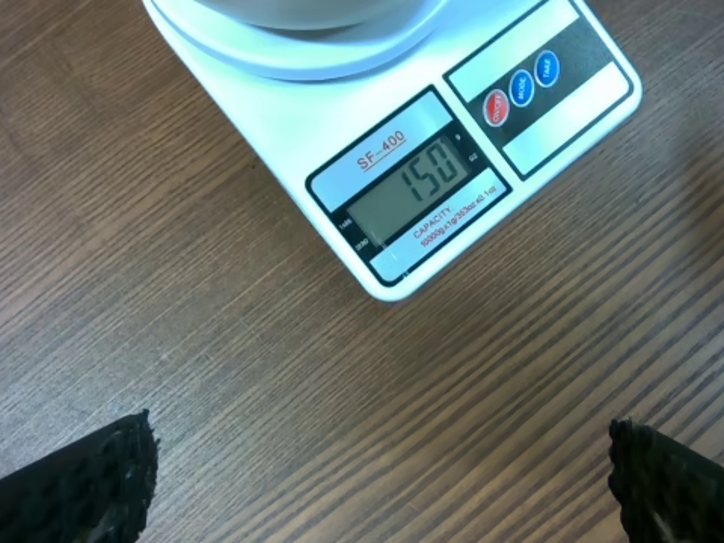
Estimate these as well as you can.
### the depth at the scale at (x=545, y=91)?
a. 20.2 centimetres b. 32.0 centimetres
a. 20.2 centimetres

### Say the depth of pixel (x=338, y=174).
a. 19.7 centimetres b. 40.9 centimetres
a. 19.7 centimetres

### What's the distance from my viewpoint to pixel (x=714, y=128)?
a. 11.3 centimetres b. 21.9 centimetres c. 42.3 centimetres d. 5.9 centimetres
b. 21.9 centimetres

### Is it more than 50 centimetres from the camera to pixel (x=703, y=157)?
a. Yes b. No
b. No

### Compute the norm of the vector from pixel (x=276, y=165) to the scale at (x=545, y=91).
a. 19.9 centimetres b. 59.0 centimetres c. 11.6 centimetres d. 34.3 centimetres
c. 11.6 centimetres

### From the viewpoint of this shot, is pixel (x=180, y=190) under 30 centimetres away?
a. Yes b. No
a. Yes

